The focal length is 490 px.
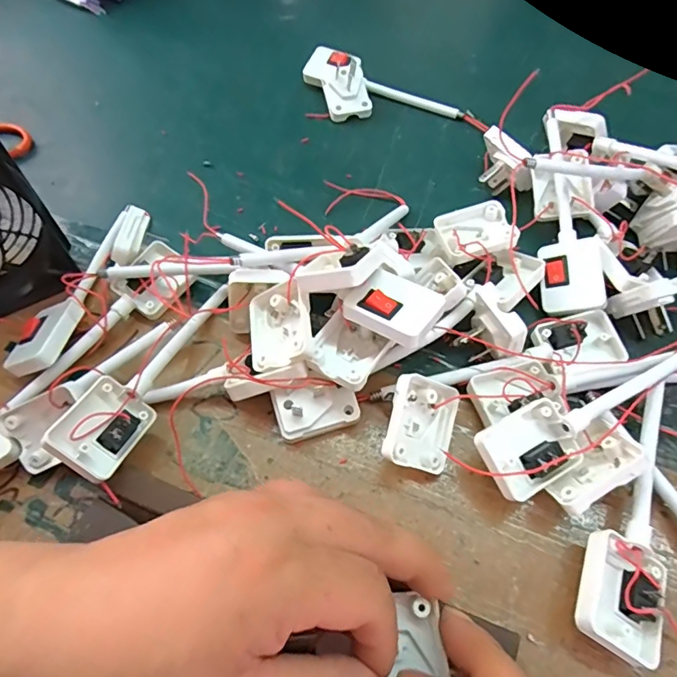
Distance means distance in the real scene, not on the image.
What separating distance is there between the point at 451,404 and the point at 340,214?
7.34 inches

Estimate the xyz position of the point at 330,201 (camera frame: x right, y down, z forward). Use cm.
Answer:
(-0.6, -10.8, 39.2)

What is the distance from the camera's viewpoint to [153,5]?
59.7 cm

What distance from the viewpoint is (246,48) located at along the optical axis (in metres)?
0.514

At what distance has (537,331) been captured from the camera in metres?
0.310

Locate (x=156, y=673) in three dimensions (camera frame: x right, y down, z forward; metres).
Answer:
(-0.054, 0.100, 0.147)

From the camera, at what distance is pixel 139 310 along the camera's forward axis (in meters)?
0.328

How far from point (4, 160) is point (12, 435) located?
0.500 feet

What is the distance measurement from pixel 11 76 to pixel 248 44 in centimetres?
24.6

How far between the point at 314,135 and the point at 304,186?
0.067 m

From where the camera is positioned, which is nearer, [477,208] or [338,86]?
[477,208]

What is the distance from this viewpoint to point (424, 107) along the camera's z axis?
45.4cm

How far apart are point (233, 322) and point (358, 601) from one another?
0.639ft

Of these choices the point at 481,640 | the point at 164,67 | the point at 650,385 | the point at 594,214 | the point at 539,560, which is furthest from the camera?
the point at 164,67

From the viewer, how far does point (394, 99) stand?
1.504ft

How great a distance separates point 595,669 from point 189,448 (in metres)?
0.229

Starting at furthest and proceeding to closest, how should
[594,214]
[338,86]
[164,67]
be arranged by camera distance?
[164,67], [338,86], [594,214]

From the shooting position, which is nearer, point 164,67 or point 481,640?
point 481,640

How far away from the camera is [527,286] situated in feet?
1.052

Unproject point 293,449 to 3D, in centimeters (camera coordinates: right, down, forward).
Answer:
(-2.6, 6.4, 28.5)

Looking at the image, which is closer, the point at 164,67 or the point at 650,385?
the point at 650,385

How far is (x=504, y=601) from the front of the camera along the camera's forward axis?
0.241m

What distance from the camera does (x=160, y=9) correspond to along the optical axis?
588 millimetres
